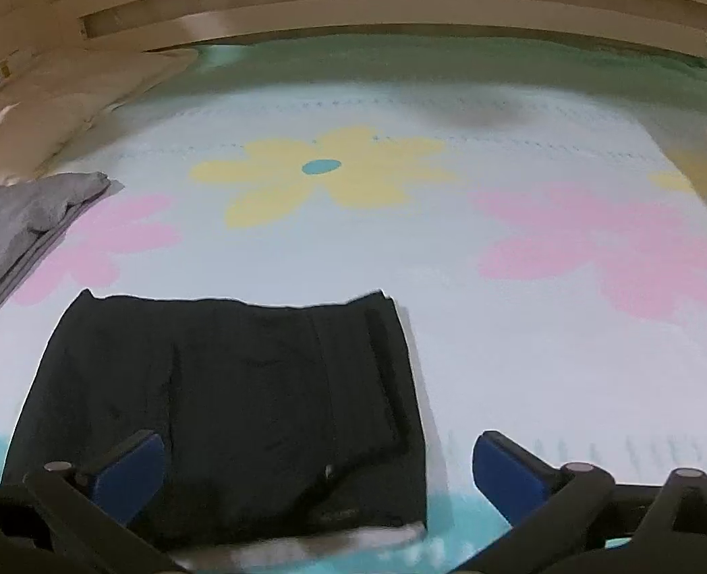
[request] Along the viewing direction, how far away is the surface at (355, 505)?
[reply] 0.273 meters
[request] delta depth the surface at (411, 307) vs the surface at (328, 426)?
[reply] 0.114 meters
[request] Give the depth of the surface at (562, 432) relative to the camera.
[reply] 0.316 meters
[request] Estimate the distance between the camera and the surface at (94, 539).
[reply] 0.059 meters
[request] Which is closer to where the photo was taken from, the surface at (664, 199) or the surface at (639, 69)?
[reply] the surface at (664, 199)
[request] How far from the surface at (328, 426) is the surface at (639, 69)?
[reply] 1.050 meters
